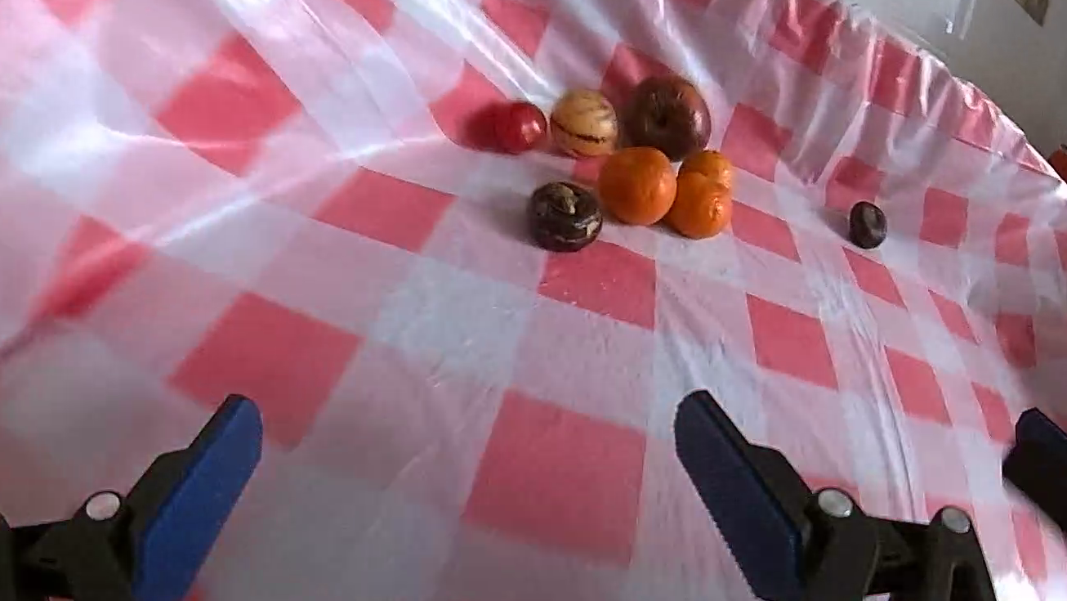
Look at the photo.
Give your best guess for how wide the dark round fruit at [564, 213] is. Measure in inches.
I'd say 1.5 inches.

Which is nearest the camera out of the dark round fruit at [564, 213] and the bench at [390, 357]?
It looks like the bench is nearer.

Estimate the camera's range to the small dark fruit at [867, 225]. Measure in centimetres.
It's 31.8 centimetres away.

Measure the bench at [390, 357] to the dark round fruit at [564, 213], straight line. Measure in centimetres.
My estimate is 11.2 centimetres.

